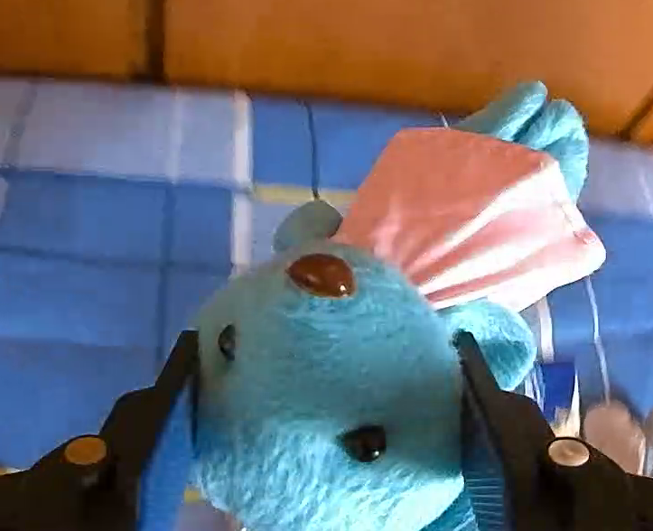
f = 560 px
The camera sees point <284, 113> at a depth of 12.6 inches.
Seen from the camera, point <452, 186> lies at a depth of 5.6 inches.
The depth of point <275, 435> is 3.8 inches.
